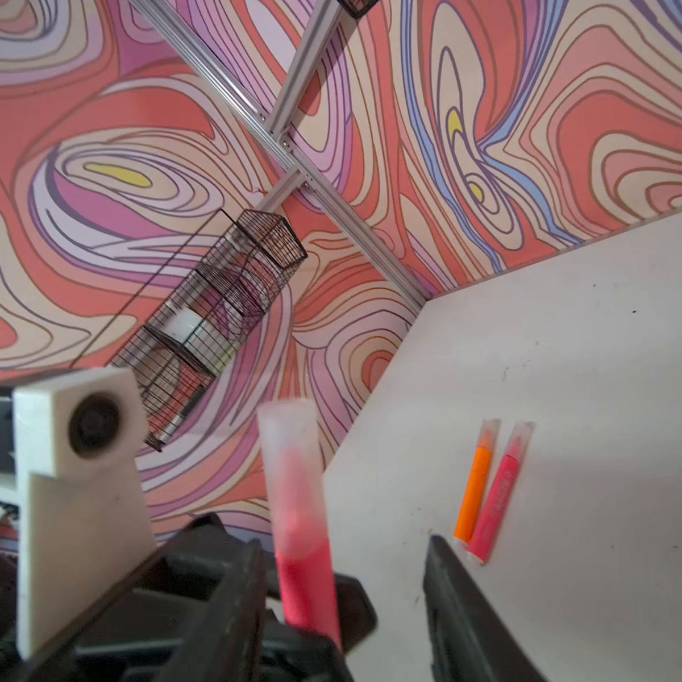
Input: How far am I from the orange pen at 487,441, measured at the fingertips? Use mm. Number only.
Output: 361
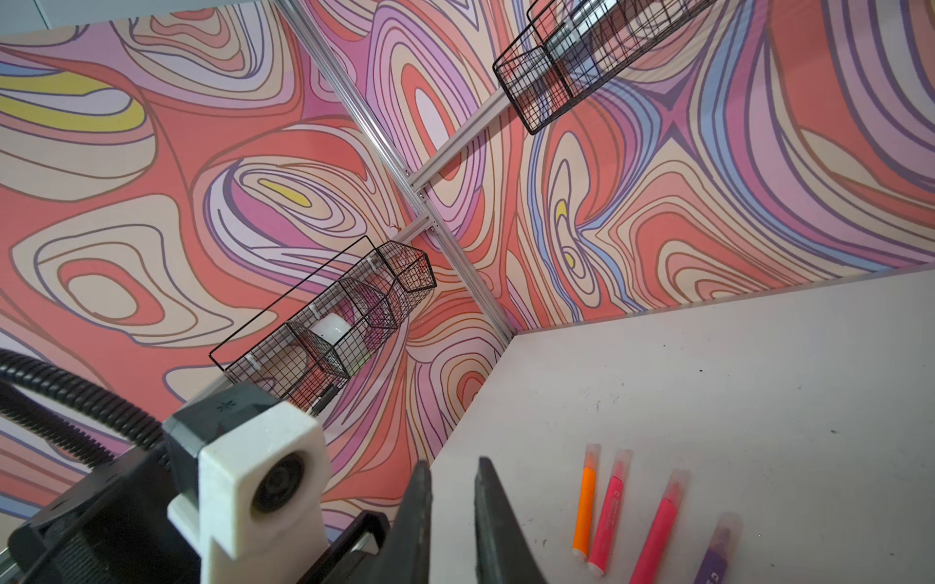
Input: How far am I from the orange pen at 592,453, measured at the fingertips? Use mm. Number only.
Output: 438
